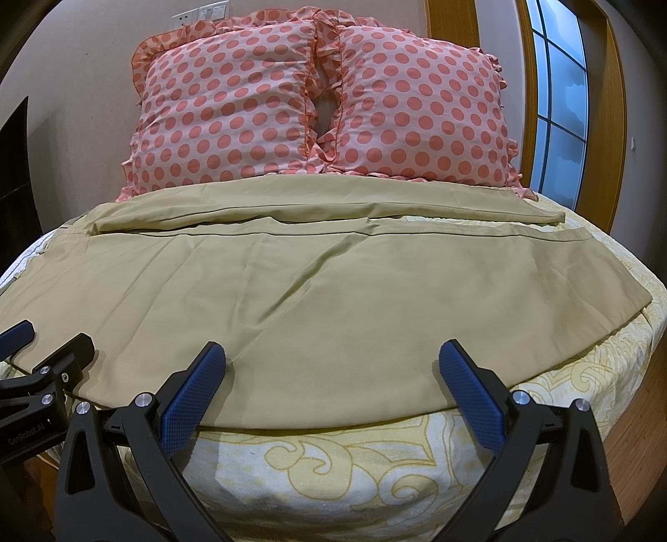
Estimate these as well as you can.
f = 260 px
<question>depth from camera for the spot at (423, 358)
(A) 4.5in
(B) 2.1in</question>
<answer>(A) 4.5in</answer>
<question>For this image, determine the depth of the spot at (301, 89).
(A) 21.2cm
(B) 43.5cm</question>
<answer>(B) 43.5cm</answer>
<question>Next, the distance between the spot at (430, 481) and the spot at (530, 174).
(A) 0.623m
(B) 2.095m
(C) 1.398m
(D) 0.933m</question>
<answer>(D) 0.933m</answer>
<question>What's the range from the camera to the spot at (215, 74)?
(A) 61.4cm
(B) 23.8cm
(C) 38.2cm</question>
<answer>(C) 38.2cm</answer>
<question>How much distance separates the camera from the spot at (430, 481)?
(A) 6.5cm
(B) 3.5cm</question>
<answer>(A) 6.5cm</answer>
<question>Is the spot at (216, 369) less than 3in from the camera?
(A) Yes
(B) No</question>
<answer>(B) No</answer>
